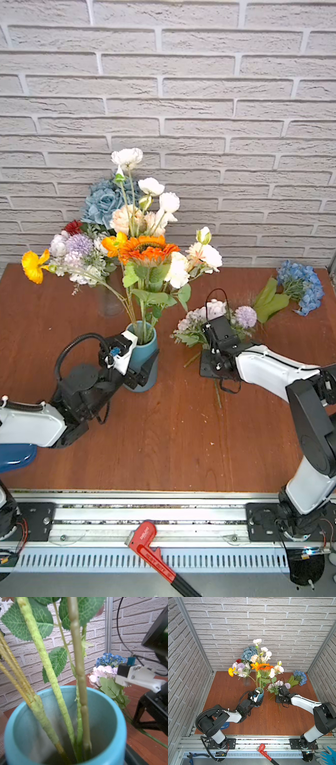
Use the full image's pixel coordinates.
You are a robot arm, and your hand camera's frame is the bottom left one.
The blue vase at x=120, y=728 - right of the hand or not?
yes
